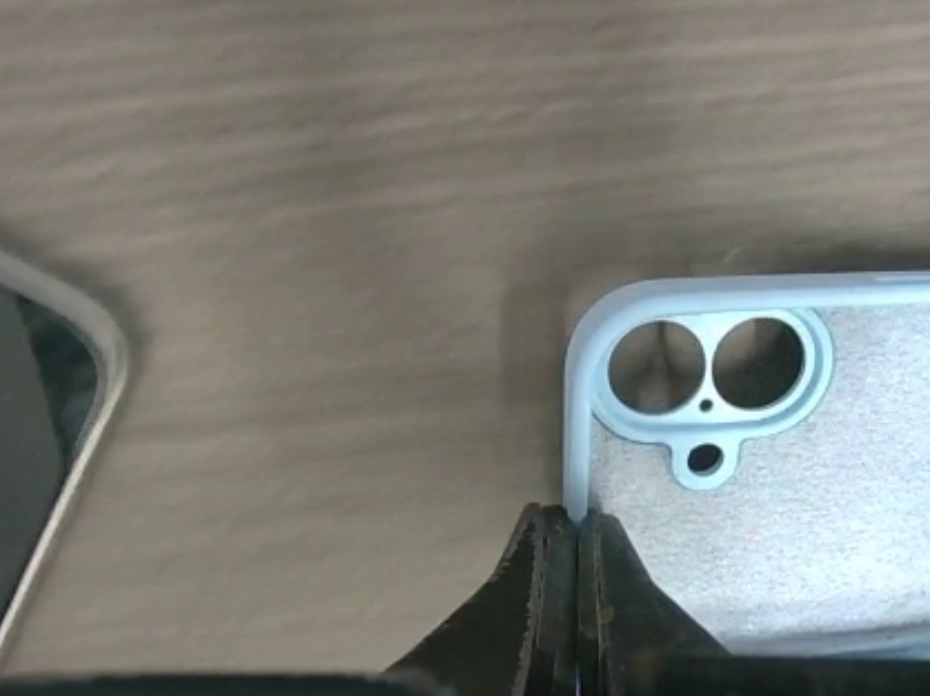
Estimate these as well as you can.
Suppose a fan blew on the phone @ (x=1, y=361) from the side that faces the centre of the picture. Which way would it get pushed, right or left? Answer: left
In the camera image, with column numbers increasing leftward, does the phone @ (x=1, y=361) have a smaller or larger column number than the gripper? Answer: larger
